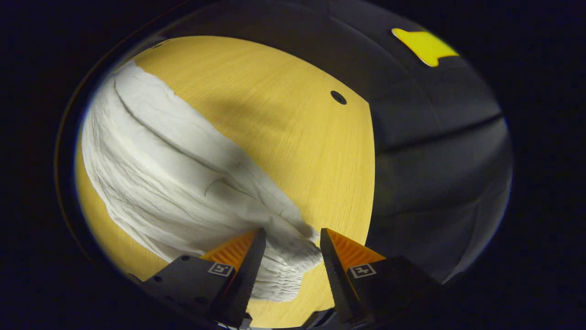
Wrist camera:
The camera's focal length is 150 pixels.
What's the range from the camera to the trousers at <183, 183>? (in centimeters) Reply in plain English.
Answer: The trousers at <183, 183> sits 12.0 cm from the camera.
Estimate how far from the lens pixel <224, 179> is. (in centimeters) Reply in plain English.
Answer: Pixel <224, 179> lies at roughly 14.7 cm from the camera.
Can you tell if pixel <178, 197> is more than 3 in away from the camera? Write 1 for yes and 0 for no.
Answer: 1
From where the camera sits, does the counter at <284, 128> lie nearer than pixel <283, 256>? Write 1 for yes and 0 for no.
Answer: 0
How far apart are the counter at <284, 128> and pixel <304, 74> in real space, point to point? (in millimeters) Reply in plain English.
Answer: The distance of the counter at <284, 128> from pixel <304, 74> is about 235 mm.
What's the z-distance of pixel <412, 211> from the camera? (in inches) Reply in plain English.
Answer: Pixel <412, 211> sits 15.9 in from the camera.
